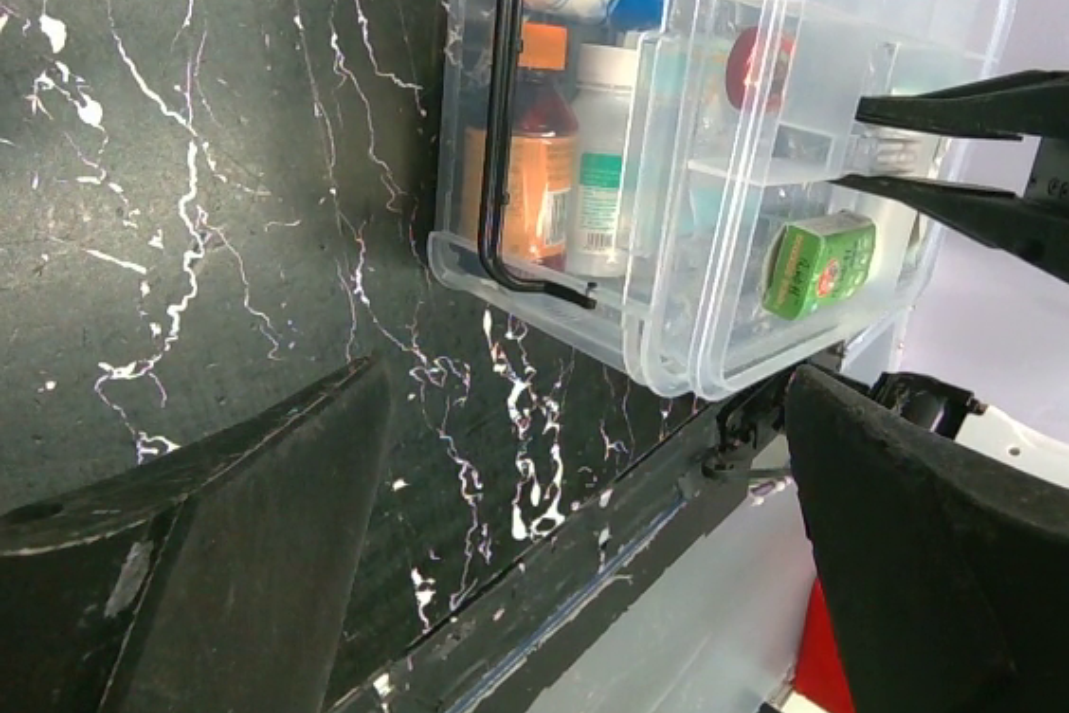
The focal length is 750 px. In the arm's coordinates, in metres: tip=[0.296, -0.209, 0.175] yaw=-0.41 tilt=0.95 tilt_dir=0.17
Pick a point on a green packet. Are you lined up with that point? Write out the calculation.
Green packet: pixel (823, 255)
Spot straight below the gripper: (226, 213)
Offset right in the image ≈ 0.147 m
Offset up in the image ≈ -0.022 m
Image right, in the arm's axes = (cos(yaw), sin(yaw)) = (cos(-0.41), sin(-0.41)) = (0.917, -0.399)
Image up, in the arm's axes = (-sin(yaw), cos(yaw)) = (0.399, 0.917)
Move = offset right · image right + offset up · image up = 0.147 · (0.917, -0.399) + (-0.022) · (0.399, 0.917) = (0.126, -0.079) m
New position = tip + move = (0.296, -0.209) + (0.126, -0.079) = (0.422, -0.288) m
Distance to move = √(0.126² + (-0.079)²) = 0.149 m
Lined up (within 0.02 m)? 0.149 ≥ 0.02, so no
